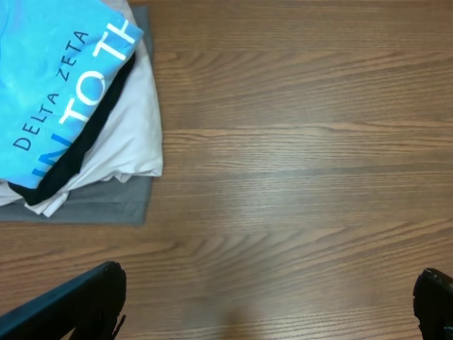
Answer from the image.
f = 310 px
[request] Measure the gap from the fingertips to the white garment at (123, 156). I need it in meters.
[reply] about 0.346 m
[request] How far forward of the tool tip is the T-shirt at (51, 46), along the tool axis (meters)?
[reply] about 0.276 m
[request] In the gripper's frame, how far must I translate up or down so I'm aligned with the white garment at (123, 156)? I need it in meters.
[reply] 0.080 m down
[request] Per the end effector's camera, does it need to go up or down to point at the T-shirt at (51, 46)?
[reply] up
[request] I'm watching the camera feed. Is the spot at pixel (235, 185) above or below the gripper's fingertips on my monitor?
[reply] above
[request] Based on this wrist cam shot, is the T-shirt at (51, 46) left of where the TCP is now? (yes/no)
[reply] yes
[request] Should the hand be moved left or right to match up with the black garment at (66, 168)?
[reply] left
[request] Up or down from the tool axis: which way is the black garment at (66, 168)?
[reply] down
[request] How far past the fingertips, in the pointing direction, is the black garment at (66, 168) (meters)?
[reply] about 0.254 m
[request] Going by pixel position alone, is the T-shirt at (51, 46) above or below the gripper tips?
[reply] above
